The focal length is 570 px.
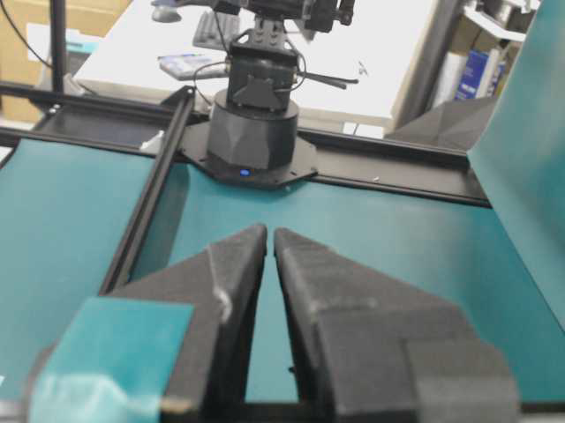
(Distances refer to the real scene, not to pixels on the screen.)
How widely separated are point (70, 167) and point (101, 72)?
1.409ft

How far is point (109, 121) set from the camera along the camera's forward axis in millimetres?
938

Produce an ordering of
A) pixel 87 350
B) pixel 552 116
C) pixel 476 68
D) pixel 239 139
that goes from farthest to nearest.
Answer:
pixel 476 68
pixel 239 139
pixel 552 116
pixel 87 350

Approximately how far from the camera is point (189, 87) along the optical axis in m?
0.98

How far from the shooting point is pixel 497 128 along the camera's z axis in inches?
34.65

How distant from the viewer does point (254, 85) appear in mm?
767

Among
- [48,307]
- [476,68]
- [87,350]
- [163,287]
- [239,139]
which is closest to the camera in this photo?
[87,350]

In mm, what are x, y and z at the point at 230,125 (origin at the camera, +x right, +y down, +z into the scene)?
(-67, -132, 801)

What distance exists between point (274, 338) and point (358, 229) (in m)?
0.25

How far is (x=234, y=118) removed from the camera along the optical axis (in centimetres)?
79.1

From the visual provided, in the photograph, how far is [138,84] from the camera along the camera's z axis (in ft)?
3.59

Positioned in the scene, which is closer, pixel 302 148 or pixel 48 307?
pixel 48 307

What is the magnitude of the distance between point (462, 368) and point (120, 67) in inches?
46.34

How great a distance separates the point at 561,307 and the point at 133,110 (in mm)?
699

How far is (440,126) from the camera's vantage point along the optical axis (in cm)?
165.7

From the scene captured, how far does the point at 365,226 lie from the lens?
0.76m

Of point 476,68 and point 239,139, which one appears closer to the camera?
point 239,139

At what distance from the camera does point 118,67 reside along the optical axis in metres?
1.15

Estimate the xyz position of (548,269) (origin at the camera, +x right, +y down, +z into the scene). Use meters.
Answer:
(0.324, 0.060, 0.689)

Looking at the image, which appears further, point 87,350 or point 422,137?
point 422,137

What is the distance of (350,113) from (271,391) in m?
0.81

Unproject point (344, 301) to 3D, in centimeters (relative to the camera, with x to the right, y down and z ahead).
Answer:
(1.1, 1.4, 9.6)

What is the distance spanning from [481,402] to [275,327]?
49.2cm
